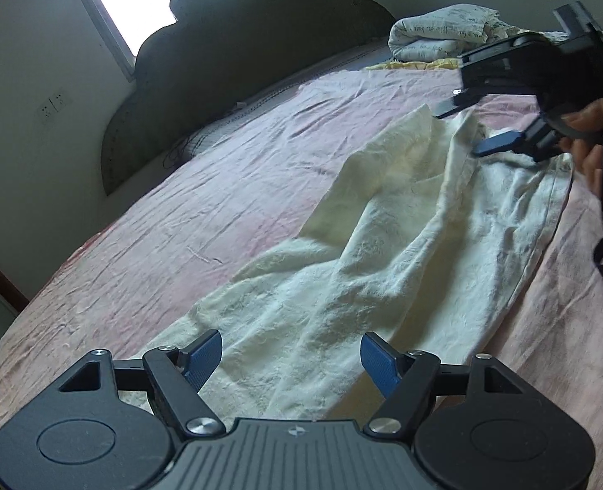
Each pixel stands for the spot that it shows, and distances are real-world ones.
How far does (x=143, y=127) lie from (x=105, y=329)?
1198 mm

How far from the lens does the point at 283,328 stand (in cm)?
22.2

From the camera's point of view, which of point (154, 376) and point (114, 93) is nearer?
point (154, 376)

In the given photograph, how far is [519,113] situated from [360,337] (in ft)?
1.24

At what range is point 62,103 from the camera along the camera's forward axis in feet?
3.20

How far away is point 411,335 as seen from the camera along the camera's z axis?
17.3cm

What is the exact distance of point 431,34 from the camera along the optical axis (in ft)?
2.51

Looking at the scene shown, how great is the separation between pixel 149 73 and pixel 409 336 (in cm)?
148.7

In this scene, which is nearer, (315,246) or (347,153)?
(315,246)

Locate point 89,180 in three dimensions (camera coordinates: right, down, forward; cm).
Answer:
(-96.5, -31.5, 116.0)

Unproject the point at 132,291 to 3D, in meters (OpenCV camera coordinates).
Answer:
(-0.223, 0.058, 0.365)

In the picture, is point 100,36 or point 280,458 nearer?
point 280,458

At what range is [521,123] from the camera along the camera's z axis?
11.72 inches

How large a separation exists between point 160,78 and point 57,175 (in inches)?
25.41

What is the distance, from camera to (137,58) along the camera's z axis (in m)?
1.08

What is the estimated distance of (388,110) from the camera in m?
0.47

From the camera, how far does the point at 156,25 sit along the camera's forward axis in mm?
1107

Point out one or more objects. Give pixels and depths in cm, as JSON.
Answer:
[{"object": "pink bed sheet", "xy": [199, 216], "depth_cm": 44.8}, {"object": "folded pale blanket", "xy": [441, 28], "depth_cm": 73.5}, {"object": "wall socket", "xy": [53, 104], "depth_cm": 94.7}, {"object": "dark headboard", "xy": [224, 79], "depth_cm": 133.4}]
